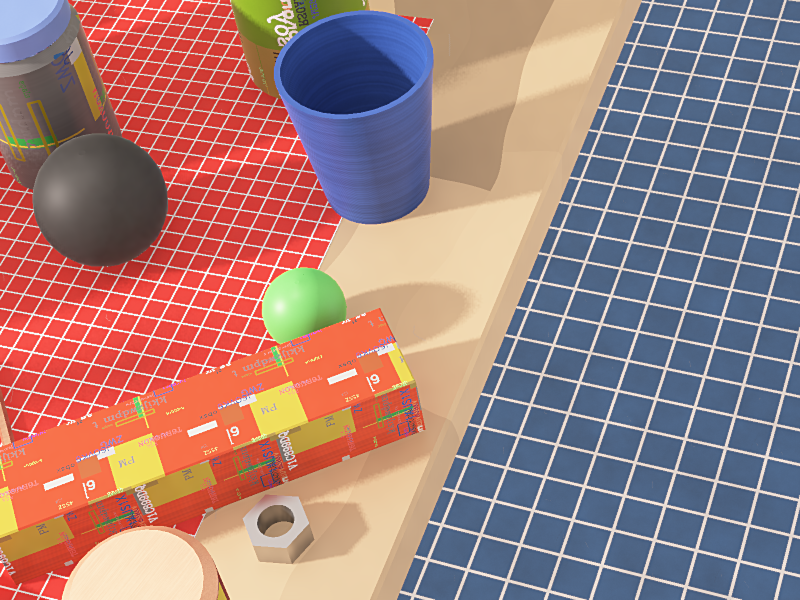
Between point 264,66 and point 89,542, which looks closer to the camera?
point 89,542

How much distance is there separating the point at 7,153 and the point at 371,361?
0.838ft

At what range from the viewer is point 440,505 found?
1.547 metres

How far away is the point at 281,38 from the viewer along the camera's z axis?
806 millimetres

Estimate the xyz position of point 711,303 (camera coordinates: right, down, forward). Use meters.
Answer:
(0.338, 0.004, 1.668)

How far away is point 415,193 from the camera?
775mm

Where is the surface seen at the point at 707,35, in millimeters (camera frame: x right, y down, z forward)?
(389, -335, 1946)

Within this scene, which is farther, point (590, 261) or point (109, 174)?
point (590, 261)

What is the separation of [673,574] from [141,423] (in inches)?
35.44

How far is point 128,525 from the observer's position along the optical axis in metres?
0.667

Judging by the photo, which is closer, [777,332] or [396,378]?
[396,378]

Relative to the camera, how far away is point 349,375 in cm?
67.3

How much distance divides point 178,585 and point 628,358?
117.5 centimetres

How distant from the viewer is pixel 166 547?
514mm

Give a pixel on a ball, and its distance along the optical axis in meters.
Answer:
[100, 200], 0.738 meters

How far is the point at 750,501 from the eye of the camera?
1.504 metres

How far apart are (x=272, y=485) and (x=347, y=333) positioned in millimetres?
75

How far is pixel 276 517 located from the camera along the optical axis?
2.201ft
